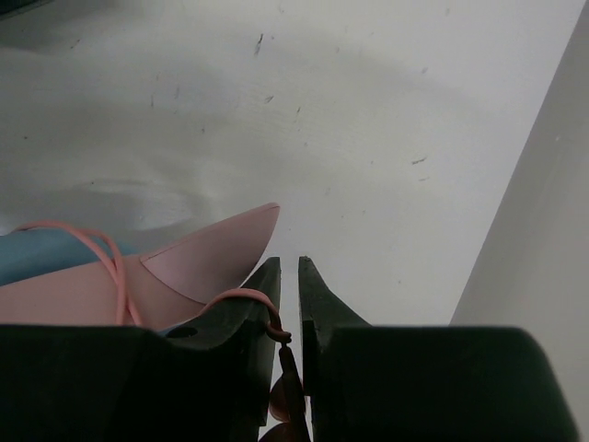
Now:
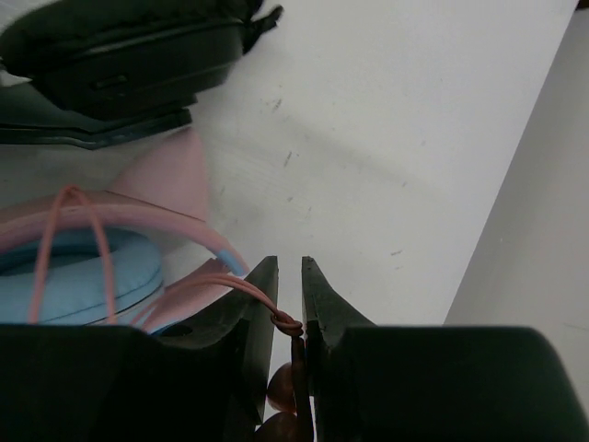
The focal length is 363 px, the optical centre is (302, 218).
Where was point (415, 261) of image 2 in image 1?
[444, 172]
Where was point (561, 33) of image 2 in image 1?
out of view
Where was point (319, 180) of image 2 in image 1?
[306, 71]
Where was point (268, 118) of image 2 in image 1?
out of view
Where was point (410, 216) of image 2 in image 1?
[434, 114]
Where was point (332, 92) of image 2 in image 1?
out of view
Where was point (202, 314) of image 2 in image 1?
on the gripper
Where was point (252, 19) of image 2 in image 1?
out of view
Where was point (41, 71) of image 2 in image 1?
out of view
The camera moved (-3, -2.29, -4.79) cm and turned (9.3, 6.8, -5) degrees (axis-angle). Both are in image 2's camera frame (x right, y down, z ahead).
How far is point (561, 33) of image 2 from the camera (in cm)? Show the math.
Match in image 1: out of view, so can't triangulate
Depth by eye ≈ 38.6 cm
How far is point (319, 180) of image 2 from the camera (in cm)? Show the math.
Match in image 1: (306, 71)
Lens distortion: small
With the camera's turn undone = (306, 71) rotated by (-9.3, -6.8, 5) degrees = (273, 134)
Parallax in x = 273 - 319 = -46 px
Pixels from centre = 273 - 302 = -29 px
Depth = (focal length × move right - pixels from centre × move ahead) / parallax = (363 × (-3) - (-29) × (-4.79)) / (-46) = (-1089 - 138.91) / (-46) = -1227.91 / (-46) = 26.7 cm
